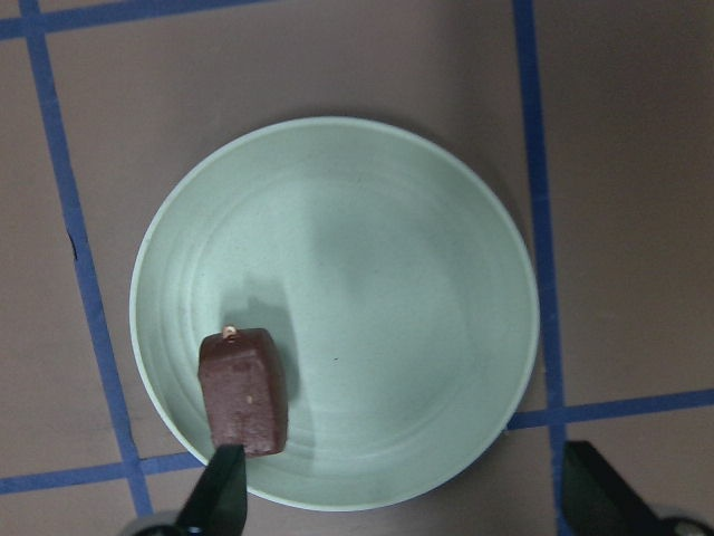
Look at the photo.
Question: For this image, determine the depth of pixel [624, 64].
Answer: 234 mm.

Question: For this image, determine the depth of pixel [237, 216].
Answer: 239 mm.

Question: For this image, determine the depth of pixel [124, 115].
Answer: 238 mm.

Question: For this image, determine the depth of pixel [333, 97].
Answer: 236 mm.

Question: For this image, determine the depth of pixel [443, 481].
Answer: 257 mm.

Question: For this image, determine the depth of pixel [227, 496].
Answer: 126 mm.

